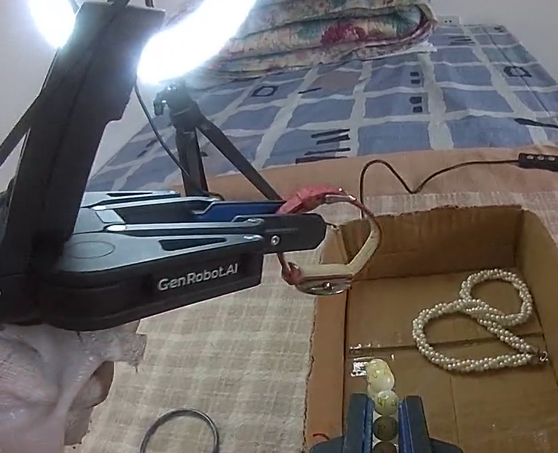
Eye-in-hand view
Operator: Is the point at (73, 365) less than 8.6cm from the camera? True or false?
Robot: false
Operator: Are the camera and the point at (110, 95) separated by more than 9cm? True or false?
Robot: true
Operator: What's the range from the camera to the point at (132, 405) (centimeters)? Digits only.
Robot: 34.0
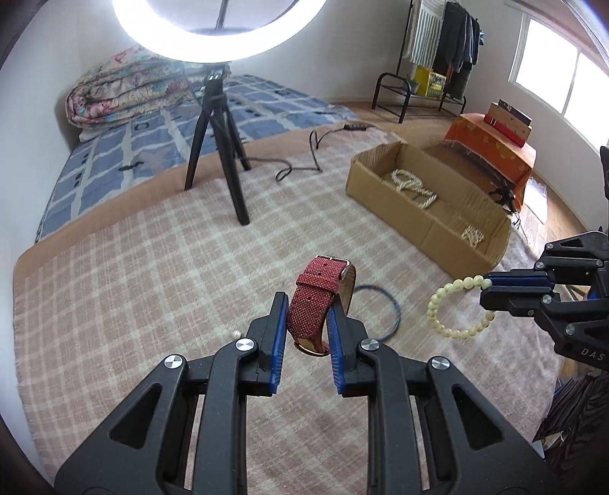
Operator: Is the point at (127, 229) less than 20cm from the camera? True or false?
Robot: false
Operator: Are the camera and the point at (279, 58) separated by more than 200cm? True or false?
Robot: false
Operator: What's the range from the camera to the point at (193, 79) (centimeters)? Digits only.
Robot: 72.5
